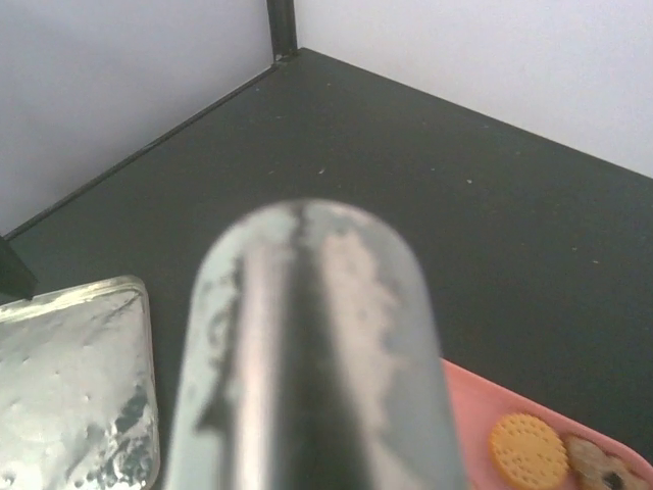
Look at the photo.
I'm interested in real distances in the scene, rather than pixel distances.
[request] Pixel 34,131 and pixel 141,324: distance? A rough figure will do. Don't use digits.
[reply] two hundred seventy-six millimetres
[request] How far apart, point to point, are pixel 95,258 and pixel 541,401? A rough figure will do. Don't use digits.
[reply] three hundred ninety-nine millimetres
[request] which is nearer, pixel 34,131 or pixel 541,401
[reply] pixel 541,401
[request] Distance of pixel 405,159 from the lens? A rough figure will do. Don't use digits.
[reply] four hundred eighty-eight millimetres
